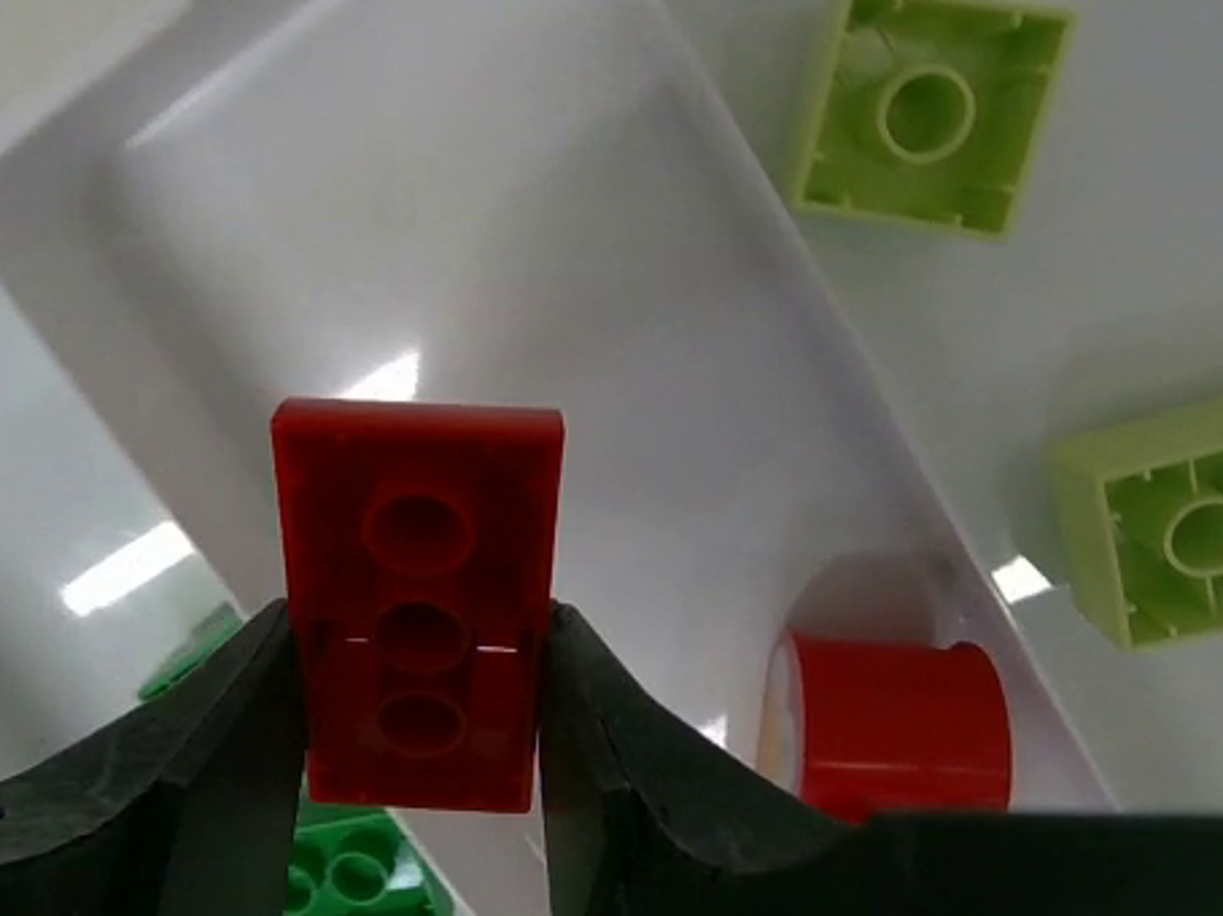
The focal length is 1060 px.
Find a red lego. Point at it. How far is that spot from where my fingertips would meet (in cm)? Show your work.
Where the fingertips would meet: pixel (421, 629), depth ≈ 14.9 cm
Red lego: pixel (418, 507), depth ≈ 12.5 cm
Ahead = object depth − fingertip depth = 12.5 − 14.9 = -2.4 cm
Right of the fingertips ≈ 0.1 cm
Down from the fingertips ≈ -1.7 cm
Distance = √(ahead² + right² + down²) = √((-2.4)² + 0.1² + (-1.7)²) = 2.9 cm
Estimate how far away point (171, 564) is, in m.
0.212
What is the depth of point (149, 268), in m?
0.189
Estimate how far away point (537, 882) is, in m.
0.214
